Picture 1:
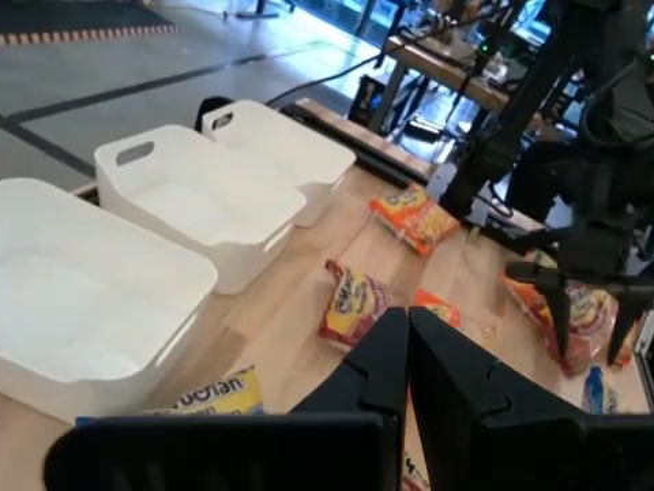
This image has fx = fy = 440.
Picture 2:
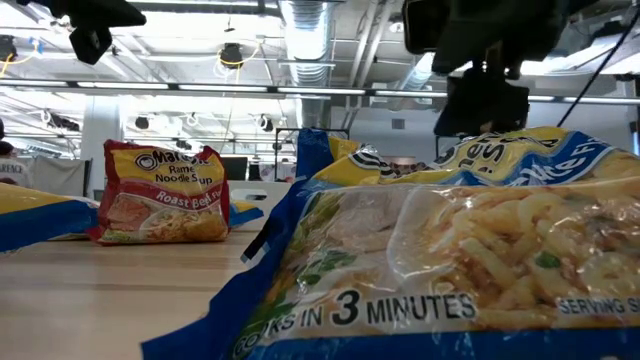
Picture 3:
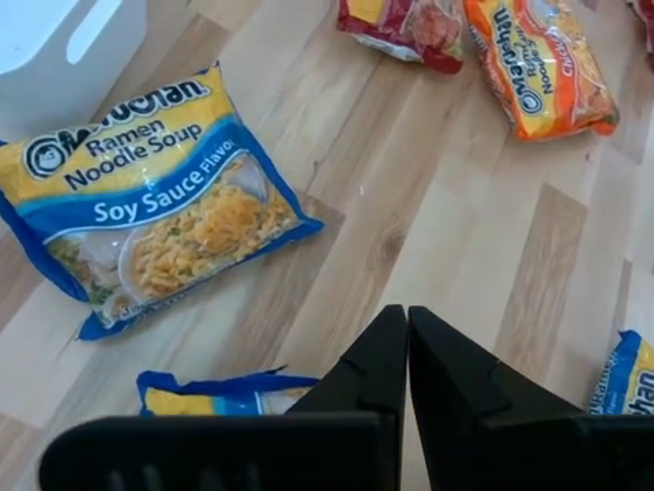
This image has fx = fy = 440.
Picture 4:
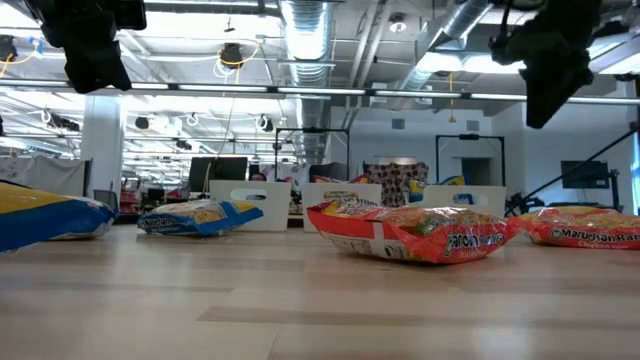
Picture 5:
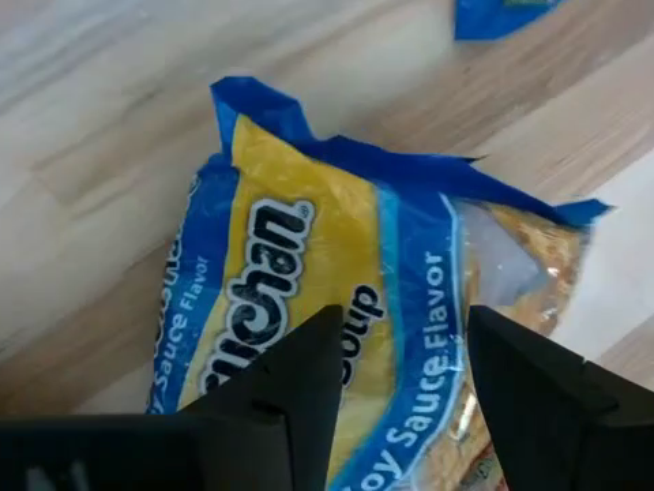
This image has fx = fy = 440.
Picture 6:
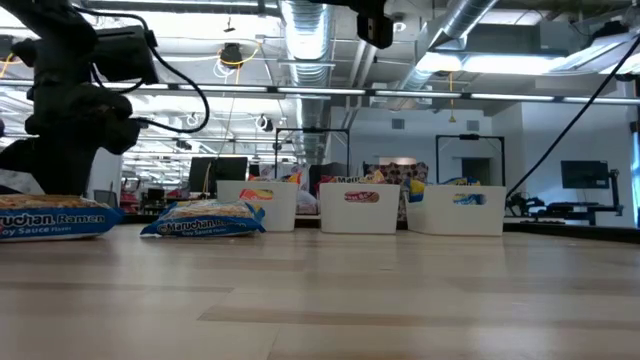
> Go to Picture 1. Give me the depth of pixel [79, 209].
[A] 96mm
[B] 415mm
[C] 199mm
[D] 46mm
B
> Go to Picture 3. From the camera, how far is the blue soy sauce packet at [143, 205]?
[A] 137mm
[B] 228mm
B
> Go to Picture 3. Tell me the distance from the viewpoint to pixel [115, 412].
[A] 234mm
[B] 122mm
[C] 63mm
A
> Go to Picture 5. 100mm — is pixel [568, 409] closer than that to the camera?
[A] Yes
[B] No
A
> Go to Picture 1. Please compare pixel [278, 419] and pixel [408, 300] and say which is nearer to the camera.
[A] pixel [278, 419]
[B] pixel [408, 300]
A
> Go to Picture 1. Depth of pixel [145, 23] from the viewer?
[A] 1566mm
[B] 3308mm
B
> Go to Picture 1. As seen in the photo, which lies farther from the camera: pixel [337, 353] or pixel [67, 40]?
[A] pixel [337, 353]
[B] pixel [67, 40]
B
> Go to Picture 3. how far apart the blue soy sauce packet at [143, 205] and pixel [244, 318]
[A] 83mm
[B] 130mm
A
